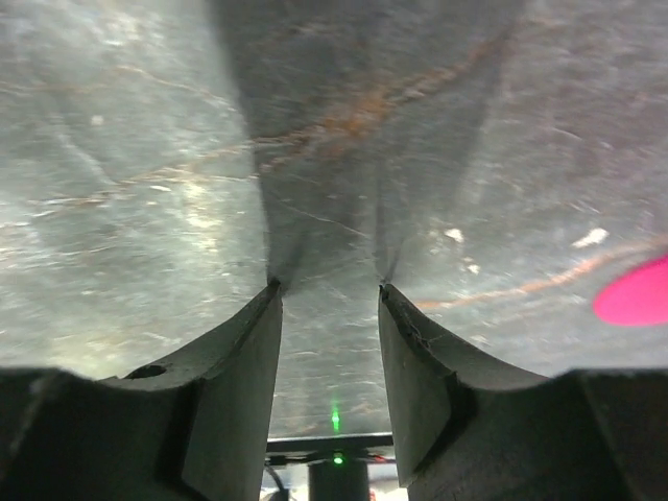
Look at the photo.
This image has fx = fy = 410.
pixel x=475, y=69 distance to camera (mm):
80
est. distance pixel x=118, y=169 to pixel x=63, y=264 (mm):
51
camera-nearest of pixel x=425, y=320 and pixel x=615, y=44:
pixel x=615, y=44
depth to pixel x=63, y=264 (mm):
127
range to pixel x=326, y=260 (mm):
134
